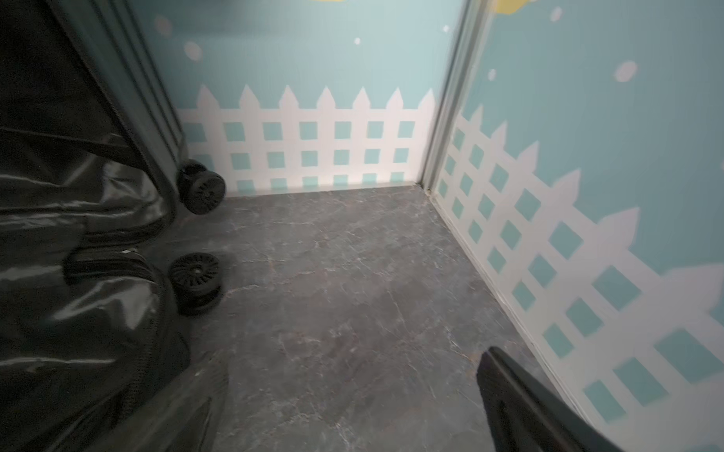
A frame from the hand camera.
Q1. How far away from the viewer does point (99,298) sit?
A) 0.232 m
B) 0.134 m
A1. A) 0.232 m

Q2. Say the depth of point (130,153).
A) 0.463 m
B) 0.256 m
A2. B) 0.256 m

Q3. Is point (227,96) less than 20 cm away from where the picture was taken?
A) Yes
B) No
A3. B) No

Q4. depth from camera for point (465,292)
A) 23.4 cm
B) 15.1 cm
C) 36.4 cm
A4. C) 36.4 cm

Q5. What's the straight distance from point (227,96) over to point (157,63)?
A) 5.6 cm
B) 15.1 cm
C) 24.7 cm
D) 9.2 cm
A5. D) 9.2 cm

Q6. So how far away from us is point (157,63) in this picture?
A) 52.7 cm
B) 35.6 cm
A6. B) 35.6 cm

